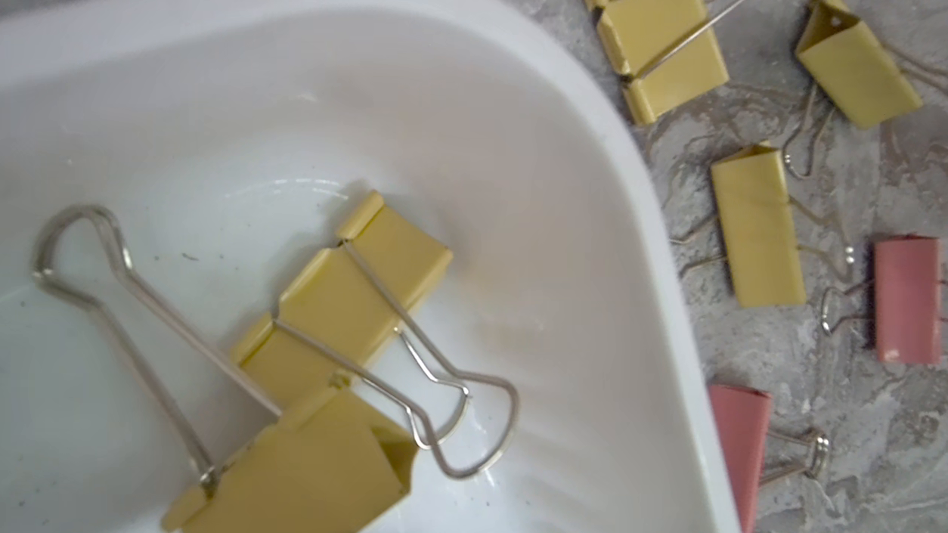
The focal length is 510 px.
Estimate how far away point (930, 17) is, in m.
0.228
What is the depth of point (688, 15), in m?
0.143
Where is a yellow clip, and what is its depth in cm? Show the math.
Location: (842, 54)
Edge pixels: (811, 15), (893, 116)
Span in pixels = √((893 - 811)² + (116 - 15)²) = 130 px
Physical span ≈ 4.8 cm
Distance = focal length · physical span / span in pixels = 510 · 4.8 / 130 = 18.8 cm
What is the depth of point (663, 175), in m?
0.169
